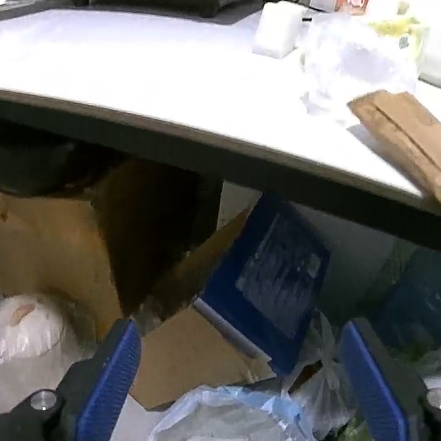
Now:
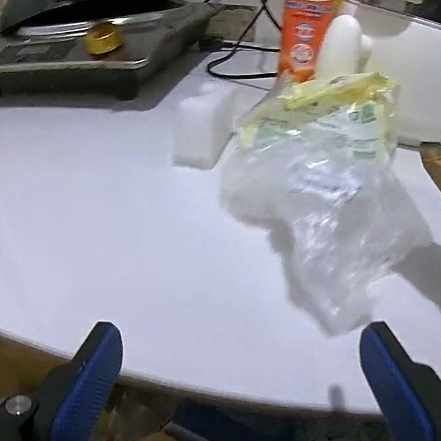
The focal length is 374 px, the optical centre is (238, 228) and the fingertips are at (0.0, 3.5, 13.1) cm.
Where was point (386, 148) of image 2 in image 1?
[416, 70]
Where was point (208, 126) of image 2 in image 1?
[284, 29]
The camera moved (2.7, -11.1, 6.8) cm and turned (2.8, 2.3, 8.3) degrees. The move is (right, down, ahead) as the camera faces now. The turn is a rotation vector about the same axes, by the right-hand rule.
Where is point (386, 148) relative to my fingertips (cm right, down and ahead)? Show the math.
Match in image 1: (416, 70)
Lens distortion: too large to triangulate
Depth ~ 27.8 cm
Right of the camera ~ 11.9 cm
Down from the camera ~ -6.4 cm
From the fingertips = (right, down, depth) - fingertips = (11.9, -6.4, 27.8) - (0.0, 3.5, 13.1) = (11.9, -9.9, 14.7) cm
Would the fingertips close on that exact spot? no
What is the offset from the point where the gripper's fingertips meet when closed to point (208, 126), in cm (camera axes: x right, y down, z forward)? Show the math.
Match in image 1: (284, 29)
Lens distortion: too large to triangulate
Depth ~ 27.0 cm
Right of the camera ~ -2.3 cm
Down from the camera ~ -7.6 cm
From the fingertips = (right, down, depth) - fingertips = (-2.3, -7.6, 27.0) - (0.0, 3.5, 13.1) = (-2.3, -11.1, 13.9) cm
Would the fingertips close on that exact spot? no
